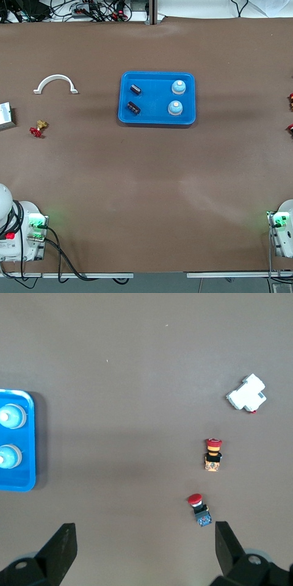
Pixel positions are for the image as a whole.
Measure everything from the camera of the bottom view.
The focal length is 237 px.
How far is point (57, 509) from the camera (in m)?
0.656
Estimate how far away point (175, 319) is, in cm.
55.5
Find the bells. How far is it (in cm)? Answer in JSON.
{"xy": [7, 456], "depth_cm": 59.7}
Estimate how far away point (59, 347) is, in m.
0.582
